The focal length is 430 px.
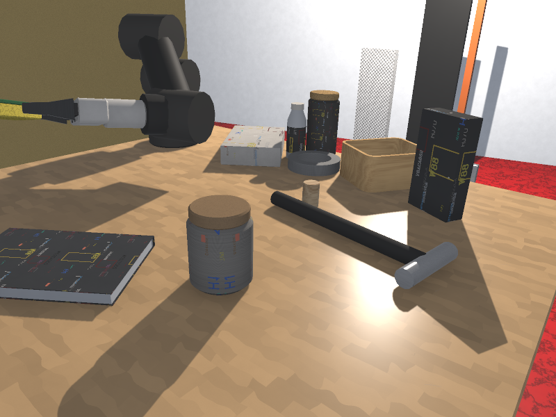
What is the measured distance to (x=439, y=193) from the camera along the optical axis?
0.717 meters

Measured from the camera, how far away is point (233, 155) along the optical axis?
3.156 ft

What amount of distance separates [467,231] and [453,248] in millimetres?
126

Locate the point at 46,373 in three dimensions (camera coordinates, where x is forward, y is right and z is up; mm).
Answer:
(390, -208, -148)

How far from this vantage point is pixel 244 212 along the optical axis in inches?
19.05

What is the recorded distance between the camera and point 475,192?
0.854 metres

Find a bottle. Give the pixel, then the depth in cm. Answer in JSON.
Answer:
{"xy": [296, 129], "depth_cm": 99.5}

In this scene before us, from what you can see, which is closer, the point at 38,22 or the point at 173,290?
the point at 173,290

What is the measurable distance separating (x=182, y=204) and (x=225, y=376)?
41.3 cm

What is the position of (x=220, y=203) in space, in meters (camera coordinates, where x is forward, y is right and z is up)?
(0.503, -0.066, 0.005)

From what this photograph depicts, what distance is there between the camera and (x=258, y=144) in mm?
970

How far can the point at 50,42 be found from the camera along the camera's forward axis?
101.5 cm

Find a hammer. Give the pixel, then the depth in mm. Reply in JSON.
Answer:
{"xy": [374, 241], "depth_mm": 605}

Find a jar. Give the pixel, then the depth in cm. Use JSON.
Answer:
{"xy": [219, 244], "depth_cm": 47.5}

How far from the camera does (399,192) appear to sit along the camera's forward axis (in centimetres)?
83.8

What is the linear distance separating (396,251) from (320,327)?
18.0cm

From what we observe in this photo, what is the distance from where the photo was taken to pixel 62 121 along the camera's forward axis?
803 millimetres

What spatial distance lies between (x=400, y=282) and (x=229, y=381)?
25.1cm

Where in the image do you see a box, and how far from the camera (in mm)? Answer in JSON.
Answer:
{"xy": [253, 146], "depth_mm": 958}

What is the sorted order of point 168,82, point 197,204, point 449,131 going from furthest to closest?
point 168,82, point 449,131, point 197,204

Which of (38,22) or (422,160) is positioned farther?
(38,22)
